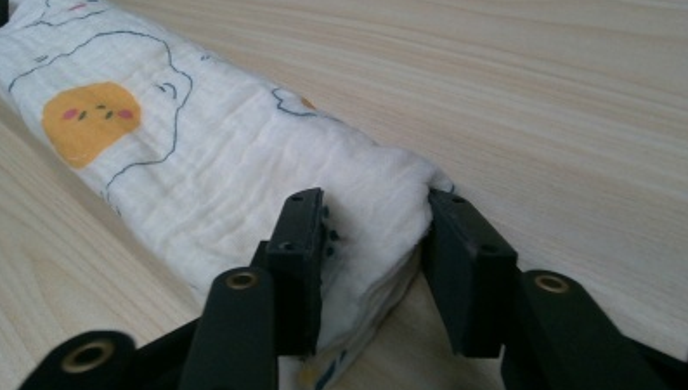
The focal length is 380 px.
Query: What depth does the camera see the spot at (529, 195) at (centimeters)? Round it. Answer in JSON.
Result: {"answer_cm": 12}
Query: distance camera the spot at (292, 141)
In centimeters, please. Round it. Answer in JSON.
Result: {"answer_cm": 11}
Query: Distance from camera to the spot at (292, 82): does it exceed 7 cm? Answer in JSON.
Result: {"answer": true}
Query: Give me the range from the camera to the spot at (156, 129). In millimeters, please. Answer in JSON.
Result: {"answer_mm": 126}
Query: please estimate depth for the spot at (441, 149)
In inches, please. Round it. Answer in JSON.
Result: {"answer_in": 5}
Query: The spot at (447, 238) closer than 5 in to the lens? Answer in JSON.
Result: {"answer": true}
